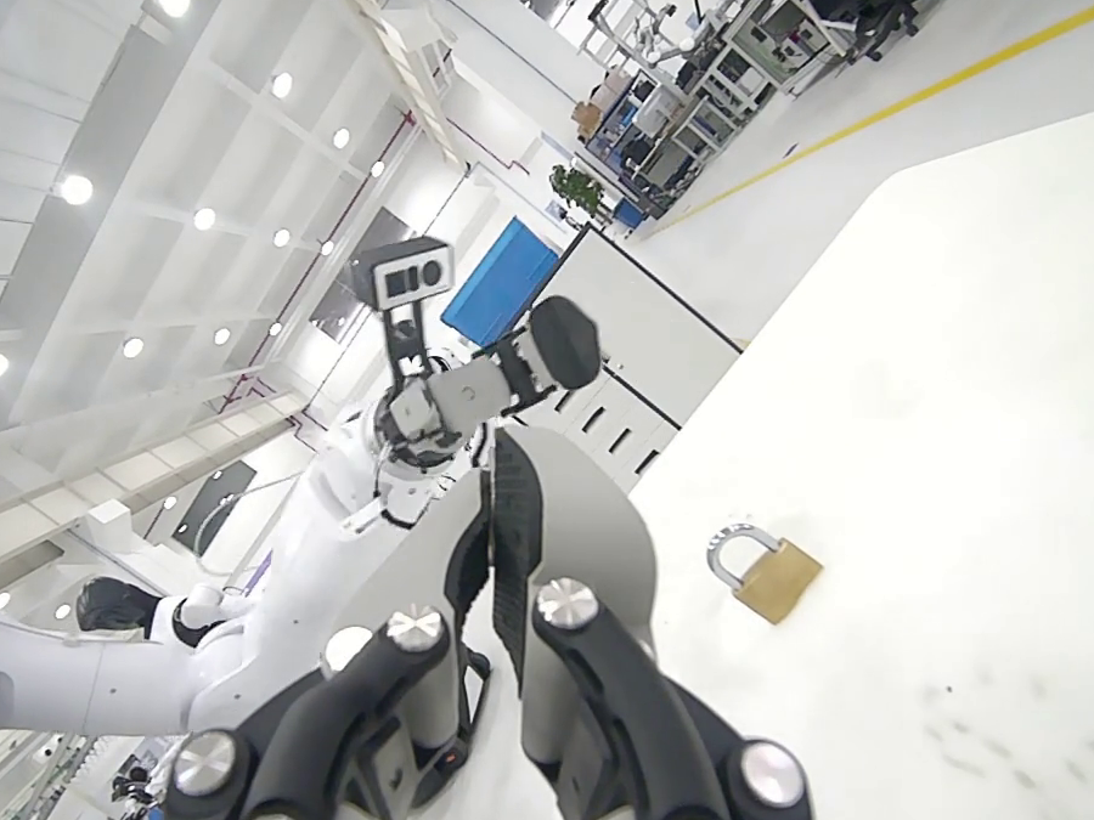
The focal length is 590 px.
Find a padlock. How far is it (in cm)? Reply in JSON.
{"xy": [772, 588], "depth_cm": 31.4}
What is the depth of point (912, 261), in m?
0.400
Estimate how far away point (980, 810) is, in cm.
17.8
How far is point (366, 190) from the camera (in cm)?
551.8
